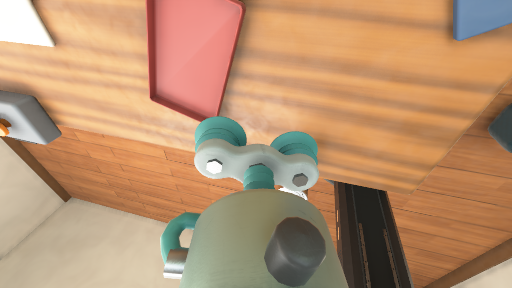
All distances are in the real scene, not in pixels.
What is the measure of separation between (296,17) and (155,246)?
3.061 meters

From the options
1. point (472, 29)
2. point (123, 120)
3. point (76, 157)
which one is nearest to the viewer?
point (472, 29)

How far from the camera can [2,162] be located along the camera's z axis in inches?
91.24

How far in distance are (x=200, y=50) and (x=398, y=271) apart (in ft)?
2.948

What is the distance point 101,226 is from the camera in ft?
9.156

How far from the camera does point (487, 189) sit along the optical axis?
128.1 centimetres

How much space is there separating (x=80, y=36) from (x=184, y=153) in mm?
1474

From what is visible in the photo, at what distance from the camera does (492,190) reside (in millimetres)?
1276

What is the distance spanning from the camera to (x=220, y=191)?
203.2 centimetres

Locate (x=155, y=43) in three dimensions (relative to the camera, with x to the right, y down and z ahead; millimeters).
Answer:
(-171, -171, 349)

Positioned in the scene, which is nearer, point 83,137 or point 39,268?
point 83,137

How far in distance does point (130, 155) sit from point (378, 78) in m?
2.242

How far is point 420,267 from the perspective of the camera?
2.001 m

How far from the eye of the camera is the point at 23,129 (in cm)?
53.8

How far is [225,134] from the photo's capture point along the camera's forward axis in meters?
0.113

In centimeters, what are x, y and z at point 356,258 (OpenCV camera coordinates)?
(35.6, 40.6, 72.7)

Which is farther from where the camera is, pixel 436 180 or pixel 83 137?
pixel 83 137

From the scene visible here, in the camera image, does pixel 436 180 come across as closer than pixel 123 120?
No

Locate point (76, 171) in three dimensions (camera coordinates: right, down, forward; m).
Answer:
(-2.223, 0.340, 2.543)

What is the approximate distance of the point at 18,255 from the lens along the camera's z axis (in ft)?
8.171

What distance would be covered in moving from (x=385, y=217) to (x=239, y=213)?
100.1 centimetres

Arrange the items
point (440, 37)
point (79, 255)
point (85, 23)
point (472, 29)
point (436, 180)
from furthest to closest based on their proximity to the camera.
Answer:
point (79, 255)
point (436, 180)
point (85, 23)
point (440, 37)
point (472, 29)

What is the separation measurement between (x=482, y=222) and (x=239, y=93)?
2.066 meters
